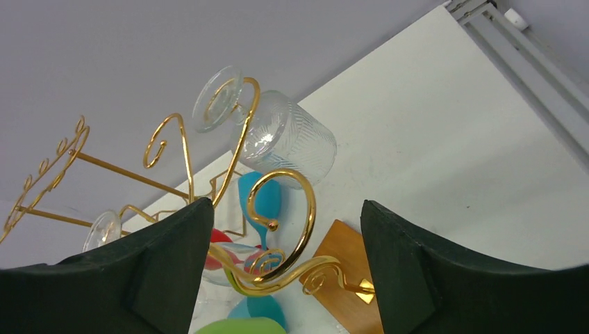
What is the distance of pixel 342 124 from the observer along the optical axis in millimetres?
597

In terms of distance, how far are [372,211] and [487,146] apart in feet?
1.228

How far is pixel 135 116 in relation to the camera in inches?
26.55

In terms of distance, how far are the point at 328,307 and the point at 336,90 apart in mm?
422

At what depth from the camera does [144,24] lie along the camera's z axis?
511 mm

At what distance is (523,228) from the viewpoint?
35.6 cm

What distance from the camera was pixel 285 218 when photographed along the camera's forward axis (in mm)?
596

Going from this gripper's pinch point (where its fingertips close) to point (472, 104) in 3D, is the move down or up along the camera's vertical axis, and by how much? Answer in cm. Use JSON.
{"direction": "up", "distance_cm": 11.2}

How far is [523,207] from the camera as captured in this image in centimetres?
36.4

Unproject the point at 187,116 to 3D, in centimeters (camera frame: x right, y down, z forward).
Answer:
(-24.3, -11.6, 70.0)

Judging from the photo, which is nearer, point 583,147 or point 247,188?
point 583,147

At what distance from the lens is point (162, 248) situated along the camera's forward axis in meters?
0.091

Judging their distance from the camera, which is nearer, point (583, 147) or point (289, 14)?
point (583, 147)

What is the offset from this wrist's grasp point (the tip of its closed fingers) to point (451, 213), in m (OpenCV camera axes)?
(0.222, 0.047, 0.262)

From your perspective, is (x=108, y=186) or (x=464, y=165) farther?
(x=108, y=186)

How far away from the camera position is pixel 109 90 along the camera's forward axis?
0.606 m

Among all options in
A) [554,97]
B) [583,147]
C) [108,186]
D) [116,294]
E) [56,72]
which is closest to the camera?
[116,294]

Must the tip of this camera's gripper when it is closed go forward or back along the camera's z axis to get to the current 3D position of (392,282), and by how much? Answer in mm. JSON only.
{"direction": "back", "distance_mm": 46}

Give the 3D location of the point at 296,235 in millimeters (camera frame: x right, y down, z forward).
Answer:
(9, 127, 558)

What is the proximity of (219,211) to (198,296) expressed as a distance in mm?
191

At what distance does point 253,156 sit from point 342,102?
0.415m

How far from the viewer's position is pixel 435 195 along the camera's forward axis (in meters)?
0.435

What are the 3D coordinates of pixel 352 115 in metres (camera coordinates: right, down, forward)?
(0.117, -0.100, 0.589)

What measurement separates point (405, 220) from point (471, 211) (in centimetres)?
35.1

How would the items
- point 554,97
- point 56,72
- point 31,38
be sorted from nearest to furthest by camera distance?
point 554,97 → point 31,38 → point 56,72

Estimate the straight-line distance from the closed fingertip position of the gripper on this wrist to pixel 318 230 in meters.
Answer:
0.400

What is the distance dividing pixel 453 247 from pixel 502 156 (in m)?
0.392
